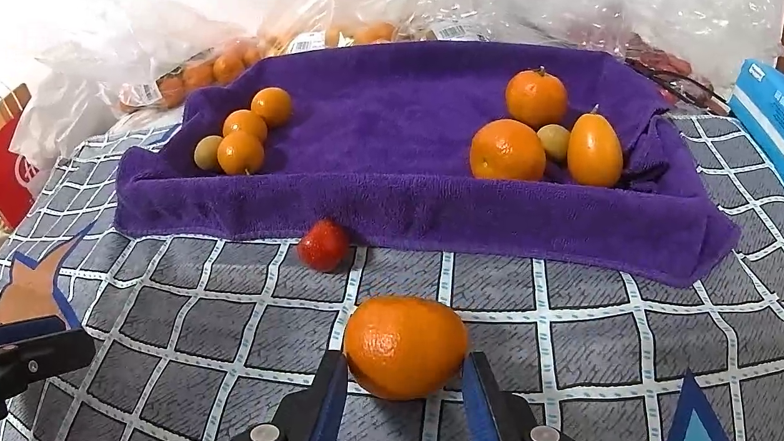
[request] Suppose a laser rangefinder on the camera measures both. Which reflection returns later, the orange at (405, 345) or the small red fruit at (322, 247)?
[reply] The small red fruit
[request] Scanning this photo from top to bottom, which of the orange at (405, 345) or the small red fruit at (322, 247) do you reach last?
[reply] The orange
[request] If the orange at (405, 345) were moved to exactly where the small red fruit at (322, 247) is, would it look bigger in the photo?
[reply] No
